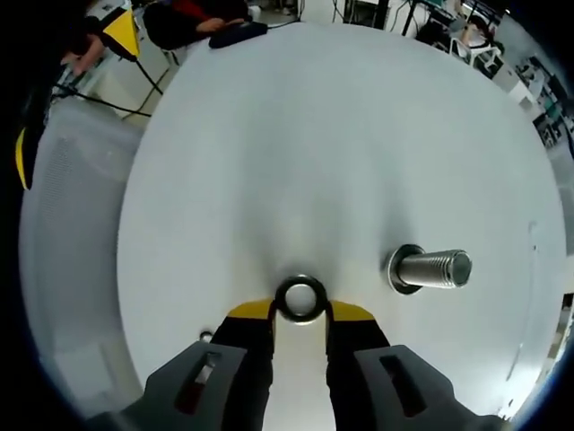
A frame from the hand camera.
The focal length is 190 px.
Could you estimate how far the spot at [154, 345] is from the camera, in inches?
About 4.6 in
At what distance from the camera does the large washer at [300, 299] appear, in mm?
About 123 mm
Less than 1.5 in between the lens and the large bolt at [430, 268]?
No
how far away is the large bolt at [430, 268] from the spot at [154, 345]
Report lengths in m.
About 0.231 m
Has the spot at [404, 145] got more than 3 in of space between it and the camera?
Yes
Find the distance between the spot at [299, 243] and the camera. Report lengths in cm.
About 13.3 cm
